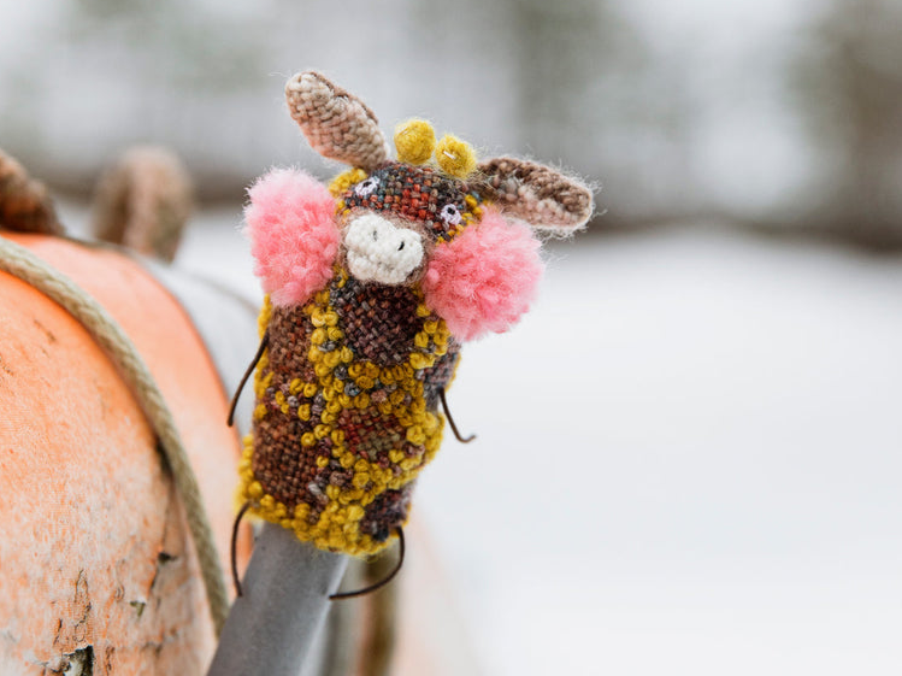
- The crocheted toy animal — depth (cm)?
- Close to 17.2 centimeters.
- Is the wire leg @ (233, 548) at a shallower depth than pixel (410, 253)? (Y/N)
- N
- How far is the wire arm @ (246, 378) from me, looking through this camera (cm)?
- Estimated at 19.2 centimeters.
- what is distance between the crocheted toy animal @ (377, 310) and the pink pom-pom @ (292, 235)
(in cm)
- Roughly 1.9 centimeters in a straight line.
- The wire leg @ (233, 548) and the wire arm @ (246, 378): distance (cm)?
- ~3.3 centimeters
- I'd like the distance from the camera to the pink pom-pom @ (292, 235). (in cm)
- 17.3 centimeters, roughly.
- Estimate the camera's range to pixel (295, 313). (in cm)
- Depth: 18.0 centimeters.
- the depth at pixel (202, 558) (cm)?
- Maybe 20.3 centimeters.
